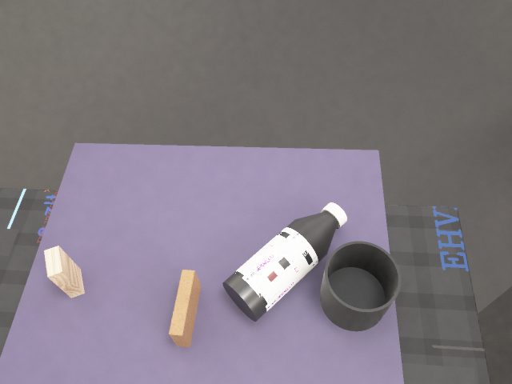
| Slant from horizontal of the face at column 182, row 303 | 0 deg |
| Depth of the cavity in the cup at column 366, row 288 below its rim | 6 centimetres |
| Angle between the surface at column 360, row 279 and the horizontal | 0 deg |
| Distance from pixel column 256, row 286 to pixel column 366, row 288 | 13 centimetres |
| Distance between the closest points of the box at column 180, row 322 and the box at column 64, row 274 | 12 centimetres |
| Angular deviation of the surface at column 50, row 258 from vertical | 90 deg |
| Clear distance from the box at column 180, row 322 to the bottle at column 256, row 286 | 3 centimetres |
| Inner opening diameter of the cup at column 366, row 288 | 7 centimetres |
